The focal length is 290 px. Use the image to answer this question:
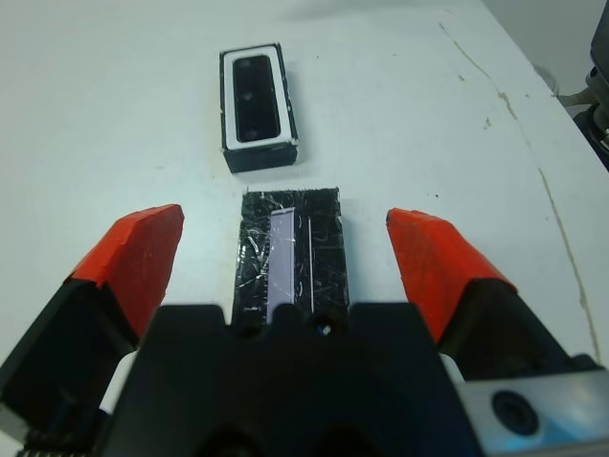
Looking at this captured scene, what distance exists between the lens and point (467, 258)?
0.08 meters

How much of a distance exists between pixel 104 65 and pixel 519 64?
372mm

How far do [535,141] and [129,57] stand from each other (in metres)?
0.35

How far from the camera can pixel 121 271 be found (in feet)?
0.25

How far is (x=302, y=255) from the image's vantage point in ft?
0.48

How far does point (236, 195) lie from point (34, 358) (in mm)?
153

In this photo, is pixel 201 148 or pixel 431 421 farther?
pixel 201 148

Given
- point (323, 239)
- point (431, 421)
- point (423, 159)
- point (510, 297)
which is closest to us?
point (431, 421)

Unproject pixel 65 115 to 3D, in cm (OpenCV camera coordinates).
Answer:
(-20.8, -9.9, 24.0)

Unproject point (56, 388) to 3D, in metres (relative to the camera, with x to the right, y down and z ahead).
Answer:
(-0.053, 0.034, 0.056)

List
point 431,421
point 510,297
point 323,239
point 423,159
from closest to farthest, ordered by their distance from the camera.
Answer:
point 431,421 → point 510,297 → point 323,239 → point 423,159

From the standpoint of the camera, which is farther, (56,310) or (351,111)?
(351,111)

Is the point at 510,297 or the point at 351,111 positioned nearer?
the point at 510,297

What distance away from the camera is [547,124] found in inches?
8.68

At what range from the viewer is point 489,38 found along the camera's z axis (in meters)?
0.27

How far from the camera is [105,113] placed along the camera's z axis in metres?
0.24

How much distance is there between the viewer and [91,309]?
0.07m

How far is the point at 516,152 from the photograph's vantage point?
20.8 centimetres

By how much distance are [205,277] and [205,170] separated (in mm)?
83

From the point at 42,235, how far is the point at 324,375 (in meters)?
0.23

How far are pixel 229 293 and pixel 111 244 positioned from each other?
0.09 meters

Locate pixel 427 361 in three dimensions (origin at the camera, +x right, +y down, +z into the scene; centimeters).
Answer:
(2.1, 2.2, 4.9)

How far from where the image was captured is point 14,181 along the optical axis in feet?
0.68
